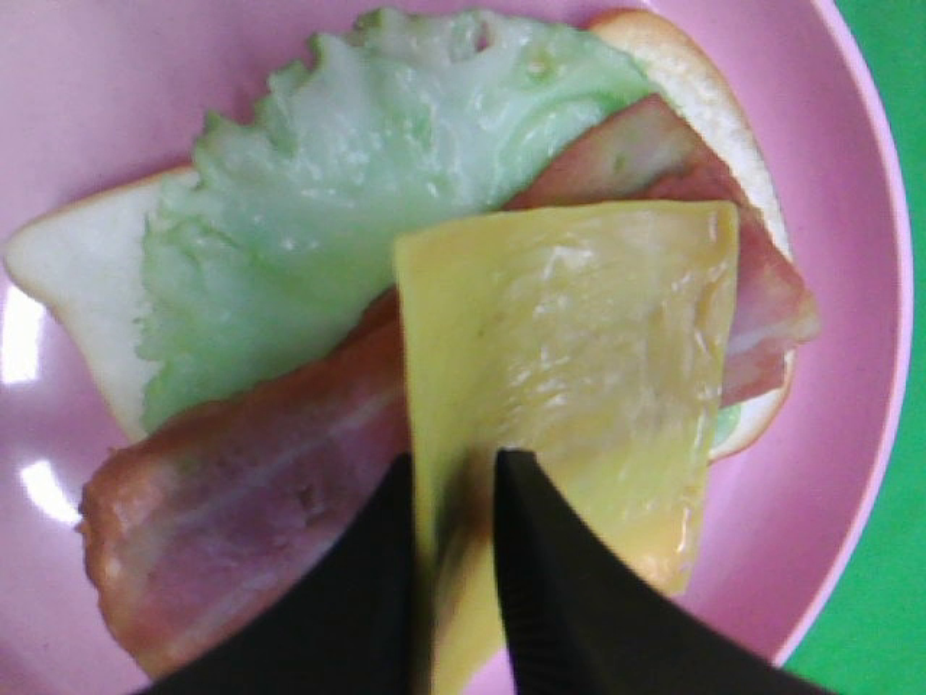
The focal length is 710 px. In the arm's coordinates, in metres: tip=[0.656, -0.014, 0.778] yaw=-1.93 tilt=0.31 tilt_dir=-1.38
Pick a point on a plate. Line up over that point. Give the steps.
Plate: at (107, 83)
Where the gripper would land: (459, 503)
Gap right in the image ~ -0.056 m
Gap up in the image ~ 0.069 m
Image right, in the arm's axes = (cos(yaw), sin(yaw)) = (cos(-1.93), sin(-1.93)) = (-0.352, -0.936)
Image up, in the arm's axes = (-sin(yaw), cos(yaw)) = (0.936, -0.352)
Move = gap right * image right + gap up * image up = -0.056 * (-0.352, -0.936) + 0.069 * (0.936, -0.352) = (0.084, 0.028) m
Goal = tip + move = (0.656, -0.014) + (0.084, 0.028) = (0.740, 0.014) m
Length of the move = sqrt(0.084**2 + 0.028**2) = 0.089 m
Lined up to begin with (within 0.02 m)? 0.089 >= 0.02, so no
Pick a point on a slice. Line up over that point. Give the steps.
Slice: at (567, 329)
Where the gripper would land: (459, 503)
Gap right in the image ~ 0.019 m
Gap up in the image ~ 0.030 m
Image right, in the arm's axes = (cos(yaw), sin(yaw)) = (cos(-1.93), sin(-1.93)) = (-0.352, -0.936)
Image up, in the arm's axes = (-sin(yaw), cos(yaw)) = (0.936, -0.352)
Move = gap right * image right + gap up * image up = 0.019 * (-0.352, -0.936) + 0.030 * (0.936, -0.352) = (0.021, -0.028) m
Goal = tip + move = (0.656, -0.014) + (0.021, -0.028) = (0.677, -0.042) m
Length of the move = sqrt(0.021**2 + (-0.028)**2) = 0.035 m
Lined up to begin with (within 0.02 m)? 0.035 >= 0.02, so no
